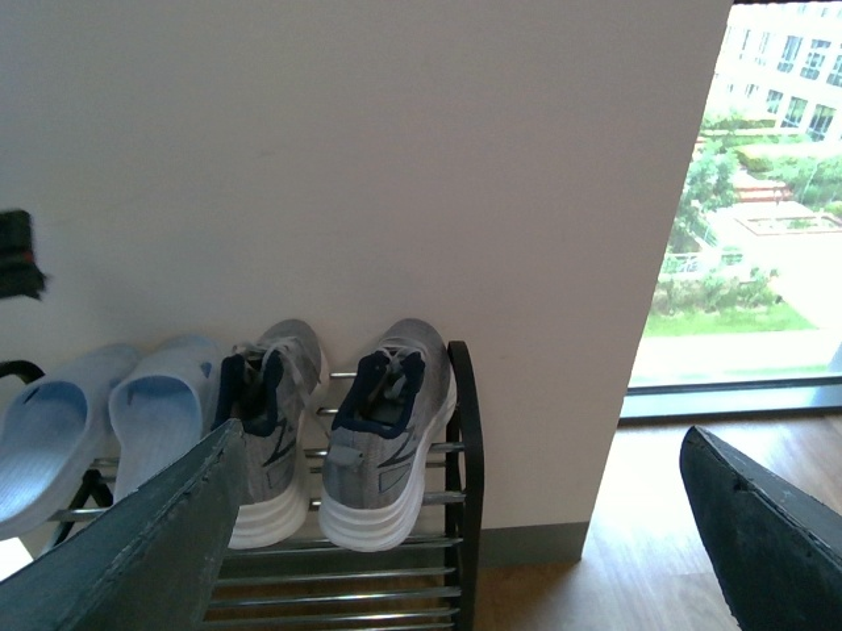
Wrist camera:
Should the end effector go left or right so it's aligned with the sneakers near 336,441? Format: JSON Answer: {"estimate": "left"}
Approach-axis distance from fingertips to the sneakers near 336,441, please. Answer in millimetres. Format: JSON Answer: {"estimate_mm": 255}
